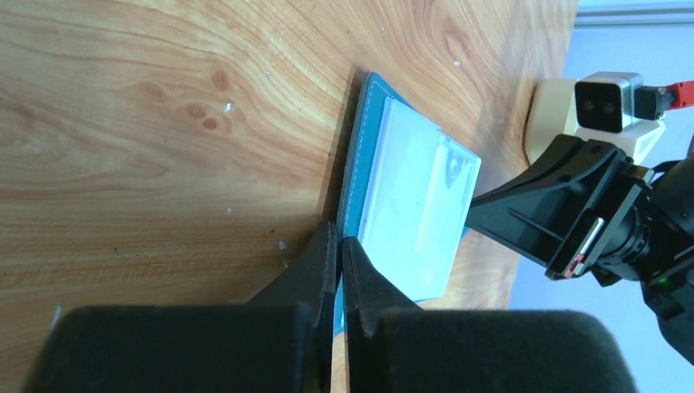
Q1. Measure the spot at 353,85 to the spot at 244,231, straight line. Report lengths in m. Tell me briefly.
A1. Somewhere around 0.071 metres.

Q2. Is the distance from the camera to the spot at 244,231 greater than the distance to the spot at 9,384? (Y/N)
A2. Y

Q3. The spot at 523,140 vs the spot at 657,111: is the first one nearer the camera? (Y/N)
A3. N

Q4. Depth of the spot at 24,297 from the viewer in m? Tell me briefly.
A4. About 0.073 metres.

Q5. the depth at the spot at 353,85 in m? Tell me briefly.
A5. That's 0.151 metres.

Q6. Depth reading at the spot at 204,135 in m? Tell me briefly.
A6. I'd estimate 0.100 metres.

Q7. What's the as-the-crow-flies distance from the spot at 9,384 to the spot at 24,297 in m? Tell me briefly.
A7. I get 0.017 metres.

